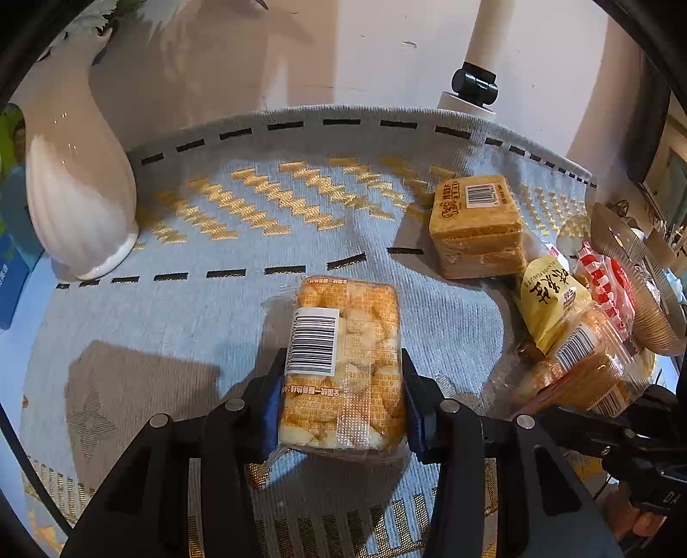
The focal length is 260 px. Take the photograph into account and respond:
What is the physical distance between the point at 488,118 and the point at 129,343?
279mm

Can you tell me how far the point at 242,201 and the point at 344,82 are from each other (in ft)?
0.459

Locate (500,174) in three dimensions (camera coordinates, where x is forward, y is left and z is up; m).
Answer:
(0.191, -0.143, 0.103)

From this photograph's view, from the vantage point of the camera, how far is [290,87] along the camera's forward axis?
0.583ft

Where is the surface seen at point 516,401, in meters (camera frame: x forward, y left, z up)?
(0.113, -0.098, -0.063)

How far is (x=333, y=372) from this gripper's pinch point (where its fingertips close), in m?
0.038

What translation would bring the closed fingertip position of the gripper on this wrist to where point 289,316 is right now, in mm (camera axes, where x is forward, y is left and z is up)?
(13, 29, 19)

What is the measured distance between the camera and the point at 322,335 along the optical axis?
0.333ft

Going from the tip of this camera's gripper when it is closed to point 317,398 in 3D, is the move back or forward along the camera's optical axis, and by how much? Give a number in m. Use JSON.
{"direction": "back", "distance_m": 0.043}

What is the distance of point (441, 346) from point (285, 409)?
0.316ft

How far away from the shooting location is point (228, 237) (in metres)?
0.174

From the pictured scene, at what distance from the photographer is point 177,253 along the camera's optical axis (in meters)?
0.160

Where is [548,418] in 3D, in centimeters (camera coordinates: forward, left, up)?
(8.0, -9.3, -5.9)

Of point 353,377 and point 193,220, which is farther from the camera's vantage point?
point 193,220

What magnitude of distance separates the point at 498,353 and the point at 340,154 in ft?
0.578

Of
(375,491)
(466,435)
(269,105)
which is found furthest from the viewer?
(269,105)

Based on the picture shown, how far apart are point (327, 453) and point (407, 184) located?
18.9 centimetres

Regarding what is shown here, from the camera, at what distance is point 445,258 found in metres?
0.143

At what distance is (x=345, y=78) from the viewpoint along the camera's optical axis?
7.04 inches

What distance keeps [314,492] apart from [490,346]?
0.426ft

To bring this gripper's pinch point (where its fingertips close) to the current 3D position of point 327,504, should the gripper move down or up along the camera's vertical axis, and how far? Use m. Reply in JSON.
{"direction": "down", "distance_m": 0.059}

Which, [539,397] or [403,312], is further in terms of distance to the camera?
[403,312]

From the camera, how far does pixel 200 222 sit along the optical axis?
177 mm

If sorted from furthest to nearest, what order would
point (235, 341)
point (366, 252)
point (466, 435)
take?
point (366, 252) → point (235, 341) → point (466, 435)

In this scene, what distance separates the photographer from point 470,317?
14.7 centimetres

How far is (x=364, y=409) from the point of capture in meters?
0.086

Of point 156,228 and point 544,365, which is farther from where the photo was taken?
point 156,228
